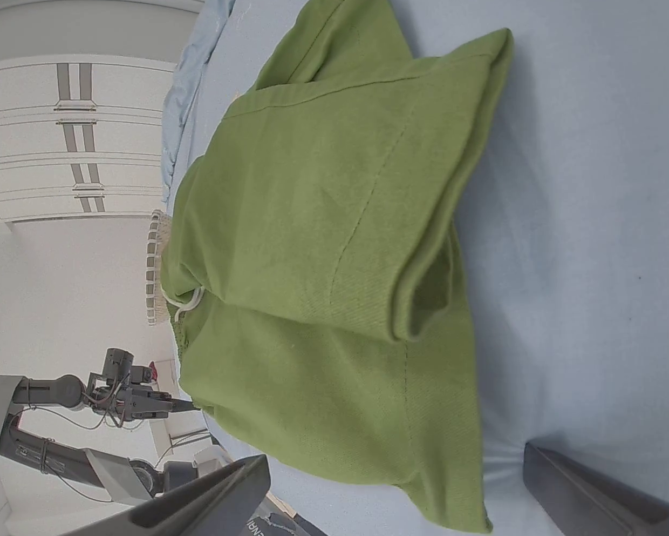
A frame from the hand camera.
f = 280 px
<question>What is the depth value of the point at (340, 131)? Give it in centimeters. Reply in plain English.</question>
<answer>From where the picture was taken, the point at (340, 131) is about 10.1 cm away.</answer>
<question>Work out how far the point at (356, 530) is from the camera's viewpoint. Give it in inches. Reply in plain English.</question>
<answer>The point at (356, 530) appears at a camera distance of 4.6 in.</answer>
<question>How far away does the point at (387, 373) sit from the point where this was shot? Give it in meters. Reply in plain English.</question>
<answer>Relative to the camera, the point at (387, 373) sits at a depth of 0.085 m.</answer>
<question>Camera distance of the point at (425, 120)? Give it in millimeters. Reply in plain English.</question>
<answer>Along the camera's viewing axis, the point at (425, 120) is 72 mm out.</answer>
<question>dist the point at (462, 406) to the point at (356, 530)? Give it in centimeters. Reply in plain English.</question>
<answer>The estimated distance from the point at (356, 530) to the point at (462, 406) is 12.8 cm.</answer>
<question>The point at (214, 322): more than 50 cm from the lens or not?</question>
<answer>no</answer>
